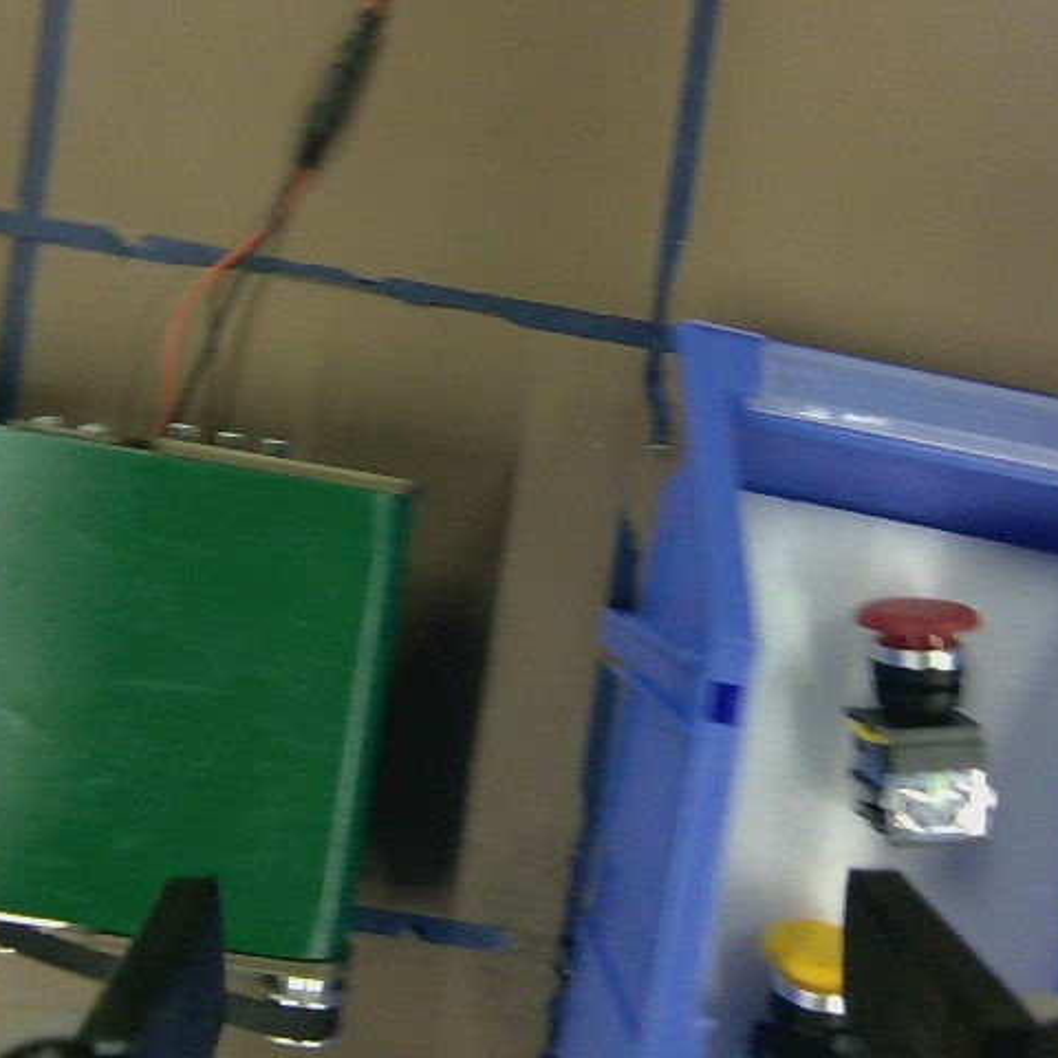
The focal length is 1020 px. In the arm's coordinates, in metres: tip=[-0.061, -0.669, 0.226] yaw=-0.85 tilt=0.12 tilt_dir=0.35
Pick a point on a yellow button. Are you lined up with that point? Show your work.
Yellow button: pixel (803, 948)
Going straight down, the gripper lands at: (462, 692)
Gap right in the picture ≈ 0.117 m
Gap up in the picture ≈ -0.087 m
Picture right, in the arm's axes = (cos(yaw), sin(yaw)) = (cos(-0.85), sin(-0.85)) = (0.660, -0.751)
Picture up, in the arm's axes = (-sin(yaw), cos(yaw)) = (0.751, 0.660)
Move = gap right · picture right + gap up · picture up = 0.117 · (0.660, -0.751) + (-0.087) · (0.751, 0.660) = (0.012, -0.145) m
New position = tip + move = (-0.061, -0.669) + (0.012, -0.145) = (-0.049, -0.814) m
Distance to move = √(0.012² + (-0.145)²) = 0.145 m
Lined up (within 0.02 m)? 0.145 ≥ 0.02, so no
